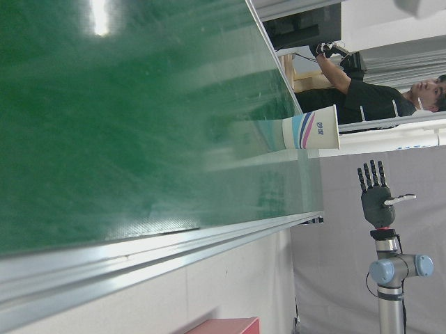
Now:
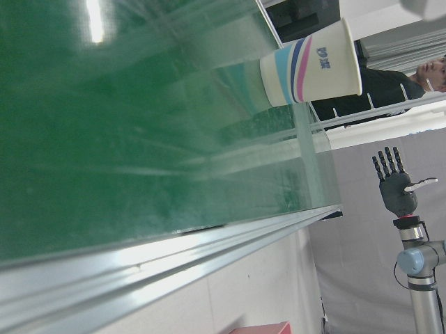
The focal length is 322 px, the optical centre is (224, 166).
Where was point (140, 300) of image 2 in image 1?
[126, 282]
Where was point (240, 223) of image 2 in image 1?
[215, 226]
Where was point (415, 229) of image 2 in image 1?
[390, 241]
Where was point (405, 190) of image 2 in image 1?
[385, 203]
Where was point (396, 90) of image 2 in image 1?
[388, 106]
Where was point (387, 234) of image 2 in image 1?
[364, 243]
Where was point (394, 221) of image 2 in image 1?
[371, 232]
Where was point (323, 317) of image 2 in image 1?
[295, 317]
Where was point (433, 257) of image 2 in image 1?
[403, 269]
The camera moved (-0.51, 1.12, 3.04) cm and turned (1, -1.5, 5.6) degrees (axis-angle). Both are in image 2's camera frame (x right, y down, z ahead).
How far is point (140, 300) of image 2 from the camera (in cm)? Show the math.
Match in image 1: (126, 282)
Lens distortion: small
With the camera's turn undone = (126, 282) rotated by (-1, 1.5, -5.6) degrees = (147, 296)
Disparity in x = 147 - 140 = 7 px, too small to triangulate
Depth by eye ≈ 10.0 cm
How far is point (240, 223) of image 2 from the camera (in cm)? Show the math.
Match in image 1: (215, 226)
Lens distortion: small
With the camera's turn undone = (215, 226) rotated by (-1, 1.5, -5.6) degrees = (230, 232)
Disparity in x = 230 - 240 = -10 px
Pixels from centre = 230 - 224 = 6 px
Depth = (focal length × move right - pixels from centre × move ahead) / disparity = (322 × (-0.51) - 6 × 3.04) / (-10) = (-164.22 - 18.24) / (-10) = -182.46 / (-10) = 18.2 cm
